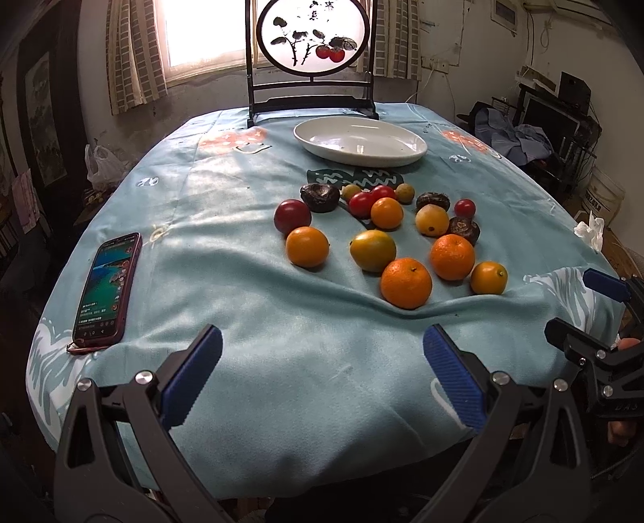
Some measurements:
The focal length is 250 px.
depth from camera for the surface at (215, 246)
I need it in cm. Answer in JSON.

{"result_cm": 24.3}

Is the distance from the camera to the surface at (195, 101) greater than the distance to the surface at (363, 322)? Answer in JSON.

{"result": true}

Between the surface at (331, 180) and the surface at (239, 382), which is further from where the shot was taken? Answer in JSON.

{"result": "surface at (331, 180)"}

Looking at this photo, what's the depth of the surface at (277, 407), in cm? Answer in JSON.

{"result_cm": 13.2}

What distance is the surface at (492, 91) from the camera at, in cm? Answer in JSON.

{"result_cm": 105.5}

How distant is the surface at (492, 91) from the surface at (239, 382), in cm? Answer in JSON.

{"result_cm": 187.8}

